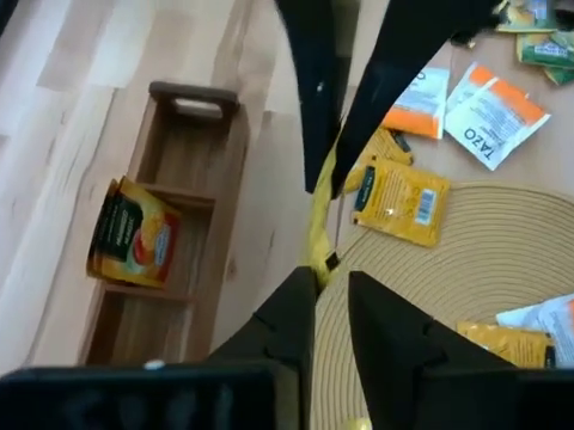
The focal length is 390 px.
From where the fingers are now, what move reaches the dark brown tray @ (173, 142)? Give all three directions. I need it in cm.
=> left: 12.5, then up: 0.1, then forward: 25.3
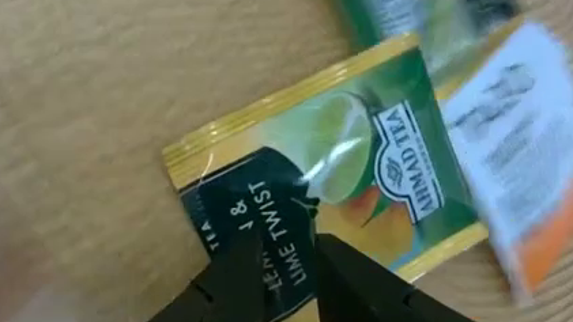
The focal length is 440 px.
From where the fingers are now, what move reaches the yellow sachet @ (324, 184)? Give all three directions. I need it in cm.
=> right: 0.9, then up: 1.2, then forward: 1.4
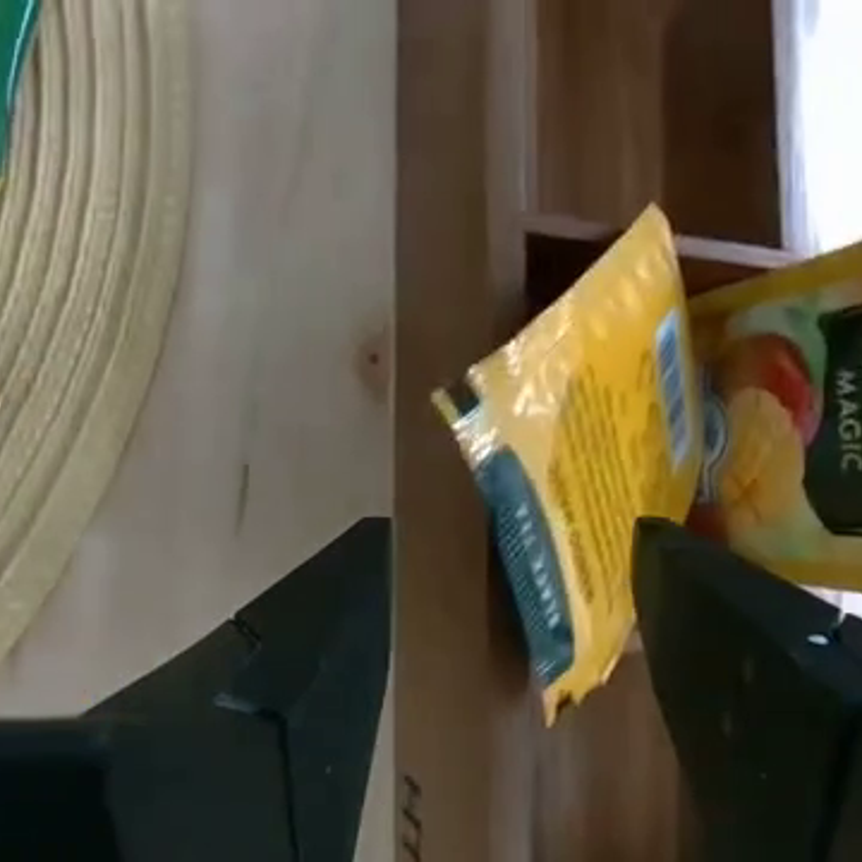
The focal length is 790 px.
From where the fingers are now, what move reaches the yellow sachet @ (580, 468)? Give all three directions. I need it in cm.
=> right: 0.9, then up: 0.7, then forward: 1.7
